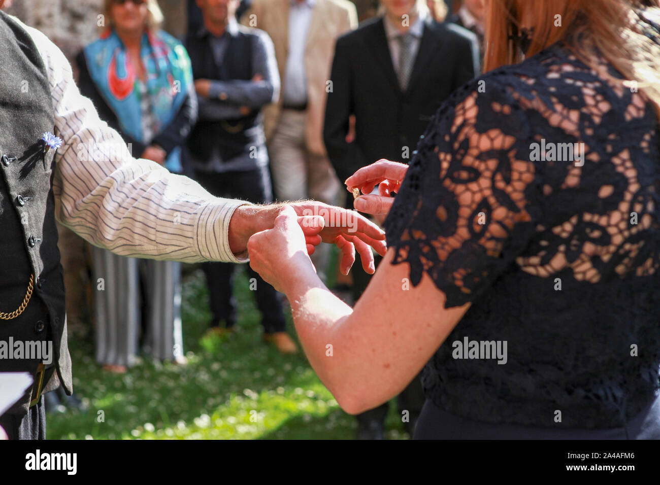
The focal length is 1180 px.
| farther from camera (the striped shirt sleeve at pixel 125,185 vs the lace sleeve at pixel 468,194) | the striped shirt sleeve |
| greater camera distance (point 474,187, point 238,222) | point 238,222 |
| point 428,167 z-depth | 1.63 m |
